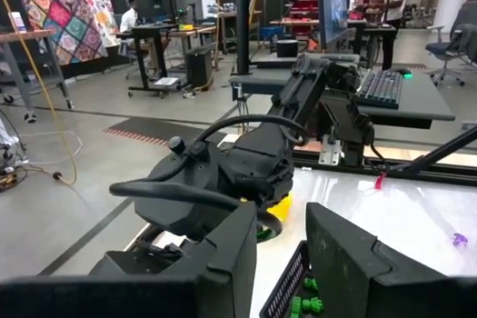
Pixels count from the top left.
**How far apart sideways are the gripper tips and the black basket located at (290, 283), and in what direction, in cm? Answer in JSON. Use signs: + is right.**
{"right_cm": 4.1}

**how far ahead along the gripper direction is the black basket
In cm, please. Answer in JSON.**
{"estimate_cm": 25.5}

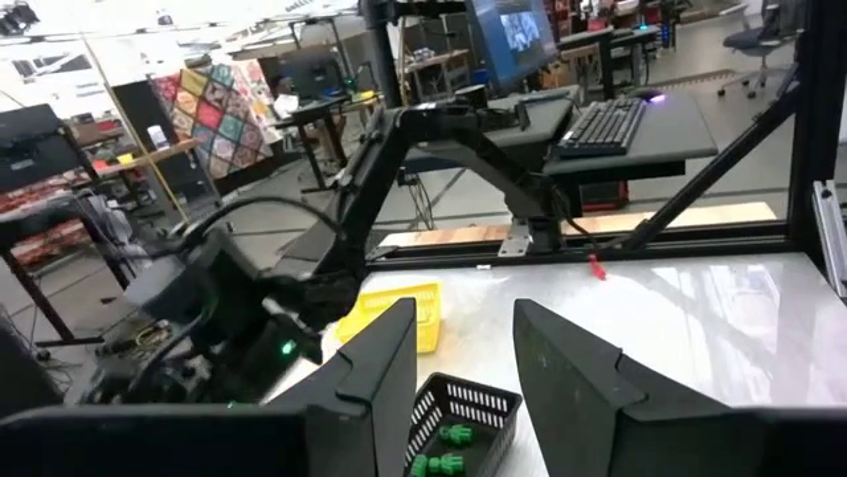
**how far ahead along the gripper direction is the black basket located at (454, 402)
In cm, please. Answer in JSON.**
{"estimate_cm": 29.9}

